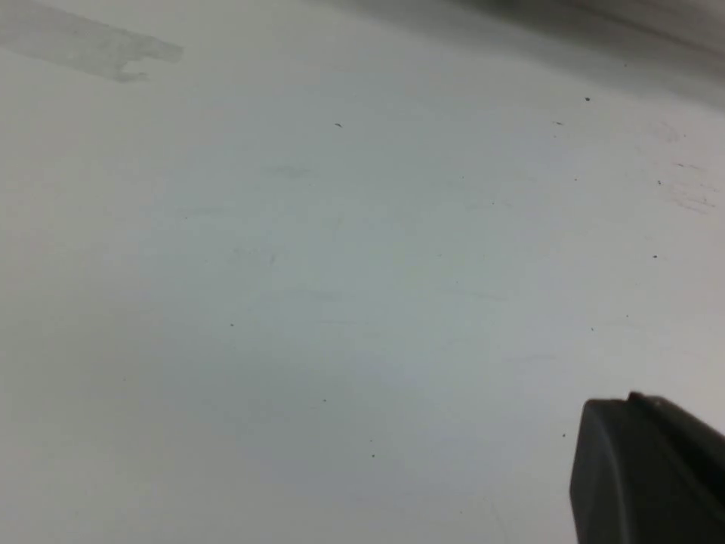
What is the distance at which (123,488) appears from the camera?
0.620 feet

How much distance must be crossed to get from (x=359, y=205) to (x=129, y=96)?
0.114m

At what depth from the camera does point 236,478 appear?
200 millimetres

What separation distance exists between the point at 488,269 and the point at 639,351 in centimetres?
7.0

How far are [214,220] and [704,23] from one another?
0.515m

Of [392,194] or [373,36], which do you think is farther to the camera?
[373,36]

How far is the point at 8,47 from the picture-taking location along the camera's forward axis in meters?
0.305

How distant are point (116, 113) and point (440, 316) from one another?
0.164 metres

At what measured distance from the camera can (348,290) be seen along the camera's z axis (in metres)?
0.263

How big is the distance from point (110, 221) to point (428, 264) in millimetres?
126

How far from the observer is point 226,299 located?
0.244 m

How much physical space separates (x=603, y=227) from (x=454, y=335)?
0.124 metres

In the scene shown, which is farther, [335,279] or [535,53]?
[535,53]

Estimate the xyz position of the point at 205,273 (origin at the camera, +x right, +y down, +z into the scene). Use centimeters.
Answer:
(-5.8, 0.1, 24.9)

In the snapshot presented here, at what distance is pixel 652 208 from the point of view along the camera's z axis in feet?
1.199

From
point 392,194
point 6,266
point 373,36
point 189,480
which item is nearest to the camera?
point 189,480

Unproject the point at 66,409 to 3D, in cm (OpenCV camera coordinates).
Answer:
(-8.7, 4.0, 20.0)

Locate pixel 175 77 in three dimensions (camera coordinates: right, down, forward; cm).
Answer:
(-8.9, -9.2, 32.6)

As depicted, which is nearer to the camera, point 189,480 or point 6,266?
point 189,480

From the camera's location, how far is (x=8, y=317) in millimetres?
215

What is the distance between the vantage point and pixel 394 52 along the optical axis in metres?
0.404

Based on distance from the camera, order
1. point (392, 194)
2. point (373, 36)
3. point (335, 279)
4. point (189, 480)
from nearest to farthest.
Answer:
point (189, 480)
point (335, 279)
point (392, 194)
point (373, 36)

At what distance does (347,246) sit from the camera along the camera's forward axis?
0.280 metres
